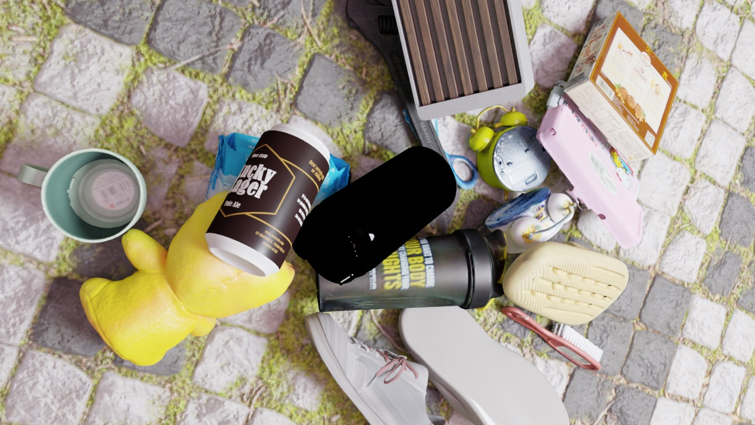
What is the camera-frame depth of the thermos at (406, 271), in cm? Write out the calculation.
Opposite edges: (315, 275), (502, 271)
Actual size across the line of sight ~ 21.8 cm
Size in pixels = sqrt((502 - 315)**2 + (275 - 271)**2) = 187 px
Focal length ~ 540 px
Depth = focal length * actual size / size in pixels = 540 * 21.8 / 187 = 63.0 cm
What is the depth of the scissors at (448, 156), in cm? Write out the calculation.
Opposite edges: (404, 109), (471, 189)
Actual size across the line of sight ~ 13.1 cm
Size in pixels = sqrt((471 - 404)**2 + (189 - 109)**2) = 104 px
Depth = focal length * actual size / size in pixels = 540 * 13.1 / 104 = 68.0 cm
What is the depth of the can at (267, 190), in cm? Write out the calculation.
Opposite edges: (304, 131), (233, 266)
Actual size across the line of sight ~ 13.9 cm
Size in pixels = sqrt((304 - 233)**2 + (266 - 131)**2) = 153 px
Depth = focal length * actual size / size in pixels = 540 * 13.9 / 153 = 49.1 cm
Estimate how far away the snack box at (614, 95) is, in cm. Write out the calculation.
Opposite edges: (583, 45), (662, 136)
Actual size across the line of sight ~ 15.9 cm
Size in pixels = sqrt((662 - 583)**2 + (136 - 45)**2) = 121 px
Depth = focal length * actual size / size in pixels = 540 * 15.9 / 121 = 71.0 cm
